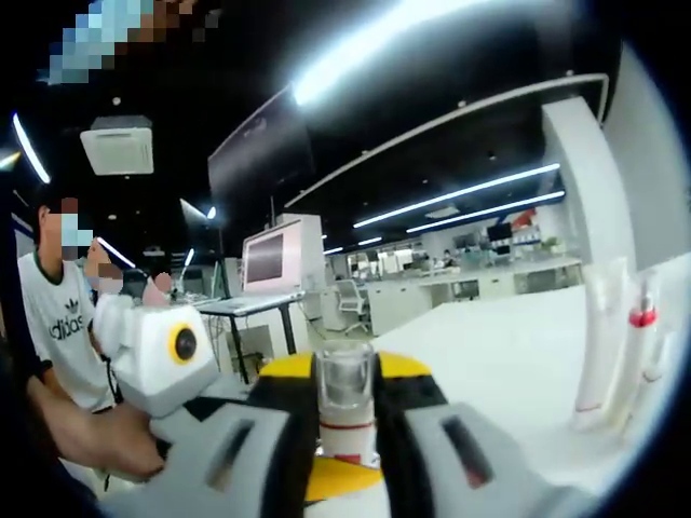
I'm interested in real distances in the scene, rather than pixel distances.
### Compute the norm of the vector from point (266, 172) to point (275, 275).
Roughly 35 cm

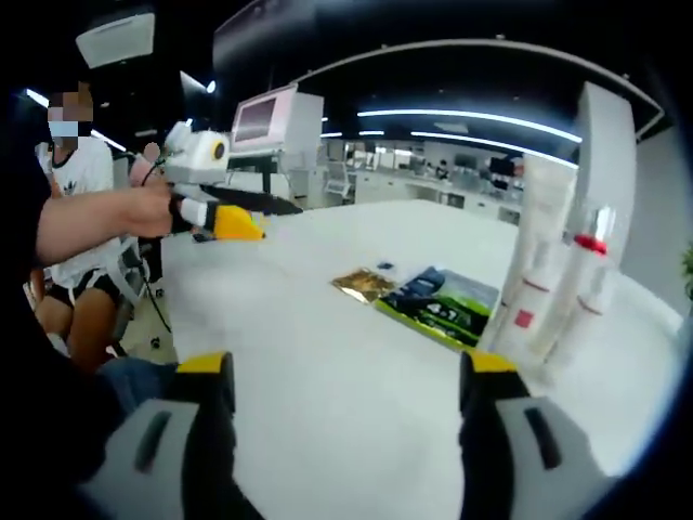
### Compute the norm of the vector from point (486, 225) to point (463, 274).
Roughly 53 cm

